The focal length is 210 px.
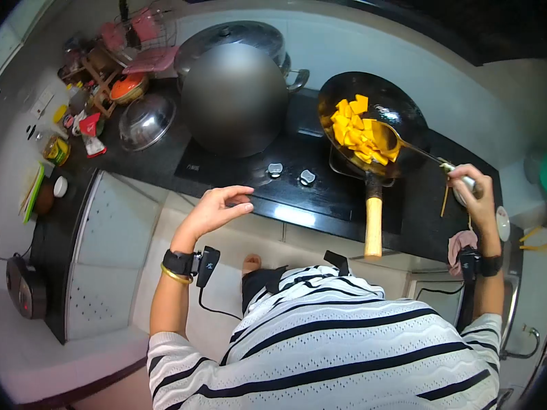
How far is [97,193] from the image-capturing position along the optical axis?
0.758 metres

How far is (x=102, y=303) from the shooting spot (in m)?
0.859

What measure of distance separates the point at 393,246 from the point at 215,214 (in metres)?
0.570

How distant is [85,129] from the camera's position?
65.4 centimetres

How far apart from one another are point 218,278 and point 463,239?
4.110 feet

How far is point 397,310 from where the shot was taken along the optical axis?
0.576 ft

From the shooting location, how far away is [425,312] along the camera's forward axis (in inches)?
6.46

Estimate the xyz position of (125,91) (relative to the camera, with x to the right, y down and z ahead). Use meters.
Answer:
(-0.701, -0.545, 0.705)

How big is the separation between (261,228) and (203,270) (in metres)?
0.822

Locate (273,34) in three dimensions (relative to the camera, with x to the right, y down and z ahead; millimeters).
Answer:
(4, -431, 401)

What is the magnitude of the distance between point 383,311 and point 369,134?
1.789ft

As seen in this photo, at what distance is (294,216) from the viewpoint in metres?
1.337

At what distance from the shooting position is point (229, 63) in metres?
0.446

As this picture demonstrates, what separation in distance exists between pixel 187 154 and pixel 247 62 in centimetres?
36.0

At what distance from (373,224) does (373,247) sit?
4.9 centimetres

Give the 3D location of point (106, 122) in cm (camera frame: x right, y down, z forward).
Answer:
(-83.5, -41.5, 74.6)

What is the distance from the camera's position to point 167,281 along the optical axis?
0.914 ft

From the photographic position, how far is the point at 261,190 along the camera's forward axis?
0.622m
